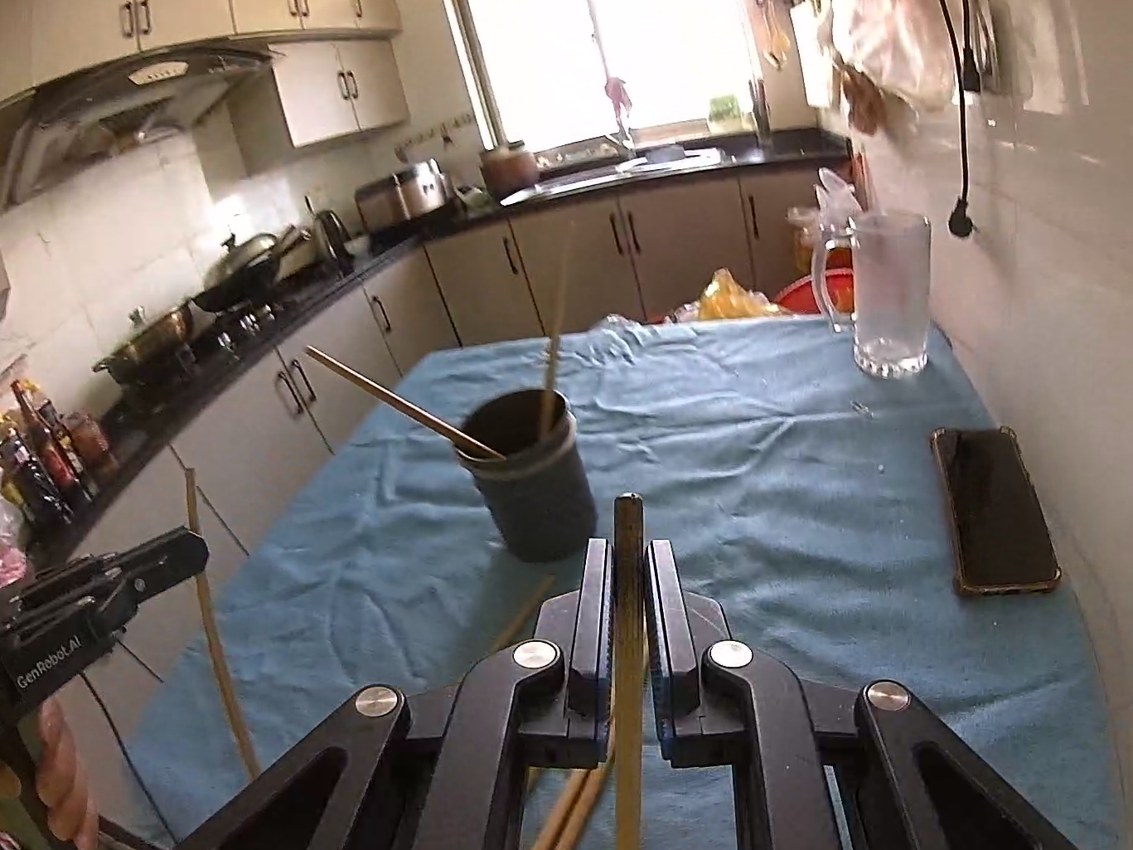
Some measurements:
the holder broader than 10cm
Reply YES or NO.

NO

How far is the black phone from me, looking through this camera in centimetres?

28.1

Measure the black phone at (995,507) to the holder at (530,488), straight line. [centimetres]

32.1

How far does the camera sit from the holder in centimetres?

31.6

